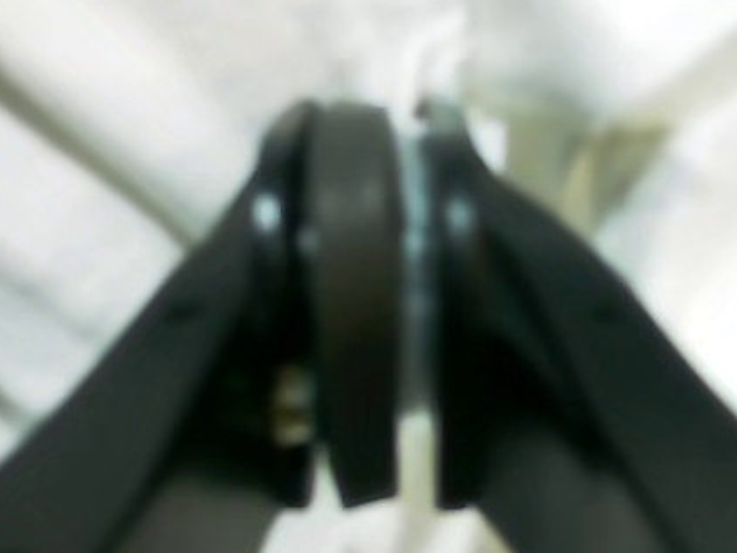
Depth-wise, which is further back, the spot at pixel (x=399, y=13) or the spot at pixel (x=172, y=448)? Answer in a sentence. Of the spot at pixel (x=399, y=13) and the spot at pixel (x=172, y=448), the one sitting further away is the spot at pixel (x=399, y=13).
